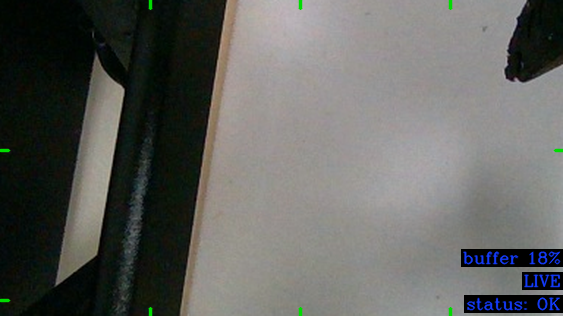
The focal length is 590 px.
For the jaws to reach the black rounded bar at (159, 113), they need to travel 0.03 metres to the left, 0.03 metres up and 0.01 metres back.
